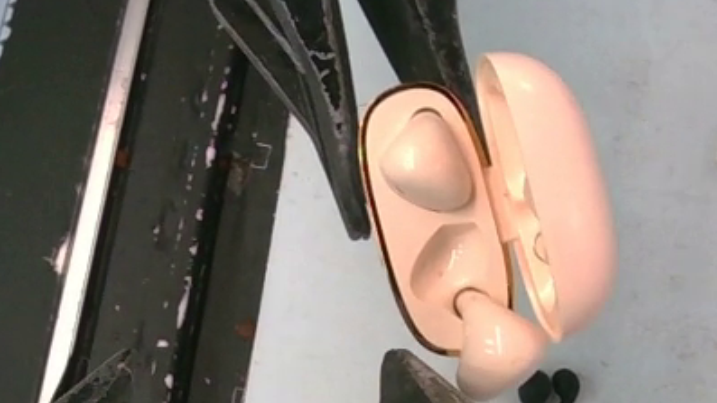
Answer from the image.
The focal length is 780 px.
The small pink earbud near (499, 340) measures 1.4 centimeters across.
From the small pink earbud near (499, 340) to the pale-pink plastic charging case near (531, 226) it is 2.1 centimeters.
